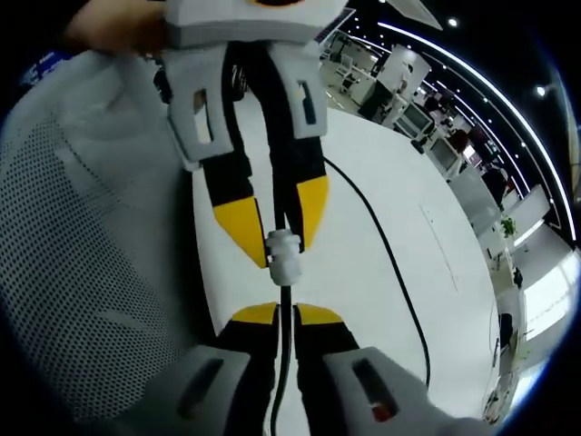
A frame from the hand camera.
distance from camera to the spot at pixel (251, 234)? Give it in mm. 94
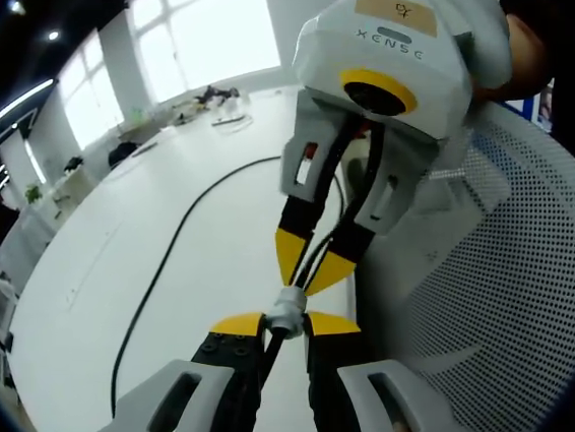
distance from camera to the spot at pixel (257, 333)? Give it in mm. 83
